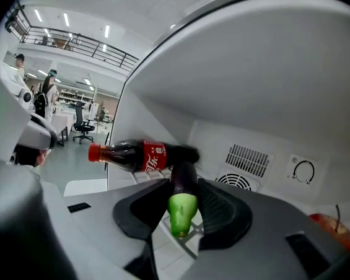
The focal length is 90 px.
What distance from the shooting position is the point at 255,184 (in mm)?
141

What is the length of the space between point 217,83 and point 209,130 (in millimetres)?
184

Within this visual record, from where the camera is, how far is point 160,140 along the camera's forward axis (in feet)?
0.75

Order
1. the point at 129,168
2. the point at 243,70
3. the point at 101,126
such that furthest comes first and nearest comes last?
the point at 101,126 → the point at 129,168 → the point at 243,70

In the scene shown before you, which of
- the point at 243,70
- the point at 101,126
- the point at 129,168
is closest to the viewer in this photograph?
the point at 243,70

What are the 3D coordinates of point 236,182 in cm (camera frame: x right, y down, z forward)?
(12.8, 9.3, 16.8)

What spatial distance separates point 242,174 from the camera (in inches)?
6.51

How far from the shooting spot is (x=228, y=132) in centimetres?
19.6

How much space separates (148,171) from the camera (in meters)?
0.17

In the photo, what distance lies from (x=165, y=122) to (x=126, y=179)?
0.17m

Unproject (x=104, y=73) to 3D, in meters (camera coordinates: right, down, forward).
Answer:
(-2.778, -2.459, 2.645)

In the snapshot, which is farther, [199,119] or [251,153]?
[199,119]

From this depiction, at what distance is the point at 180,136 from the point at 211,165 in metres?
0.11

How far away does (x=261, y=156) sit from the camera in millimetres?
141

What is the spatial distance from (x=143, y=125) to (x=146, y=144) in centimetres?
5.2

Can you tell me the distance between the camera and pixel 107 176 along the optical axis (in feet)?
0.59

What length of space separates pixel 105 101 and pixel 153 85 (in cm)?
541.3

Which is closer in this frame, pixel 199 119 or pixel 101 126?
pixel 199 119

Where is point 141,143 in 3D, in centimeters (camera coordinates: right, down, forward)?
(-5.8, 0.6, 15.9)

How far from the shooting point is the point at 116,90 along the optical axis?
3.95m

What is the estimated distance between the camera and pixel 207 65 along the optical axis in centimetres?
4.6

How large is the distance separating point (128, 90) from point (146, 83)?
0.217ft

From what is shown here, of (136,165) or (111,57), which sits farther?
(111,57)
